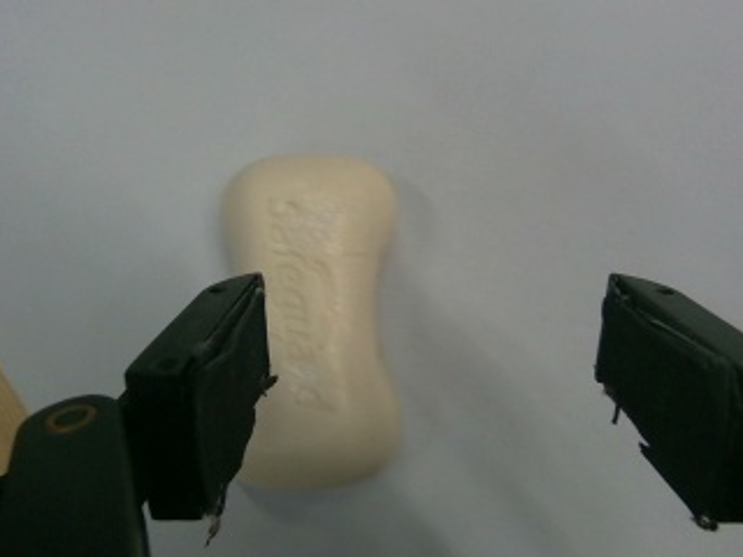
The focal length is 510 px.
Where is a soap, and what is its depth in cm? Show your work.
Location: (307, 205)
Edges: (309, 156), (313, 488)
Size in the image = √((313 - 309)² + (488 - 156)²) = 332 px
True size ≈ 9.2 cm
Distance = focal length × true size / size in the image = 510 × 9.2 / 332 = 14.1 cm
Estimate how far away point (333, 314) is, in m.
0.13
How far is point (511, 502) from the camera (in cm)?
15.6
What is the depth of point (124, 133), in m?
0.17
